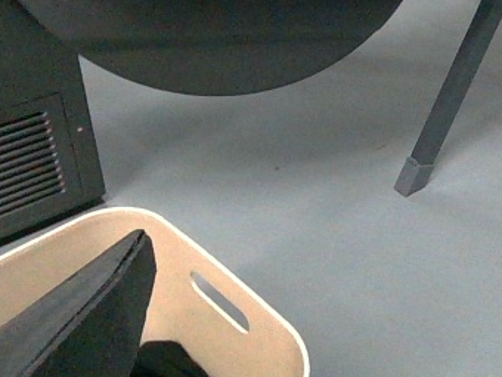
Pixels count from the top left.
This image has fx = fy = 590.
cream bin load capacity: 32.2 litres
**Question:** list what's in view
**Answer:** cream bin, dark slatted panel, dark leg, dark rounded shape, grey floor

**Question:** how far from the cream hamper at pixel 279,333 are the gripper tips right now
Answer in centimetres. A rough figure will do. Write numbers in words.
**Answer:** Thirty-nine centimetres.

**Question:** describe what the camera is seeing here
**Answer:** A cream open-topped bin with a slot handle sits on a grey floor, with a dark slatted panel to the left, a dark rounded shape overhead and a dark leg at the upper right.

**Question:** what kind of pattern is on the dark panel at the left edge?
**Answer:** It has a set of horizontal louvred slats, like a vent.

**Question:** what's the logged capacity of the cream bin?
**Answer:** The cream bin's capacity is logged as 32.2 litres.

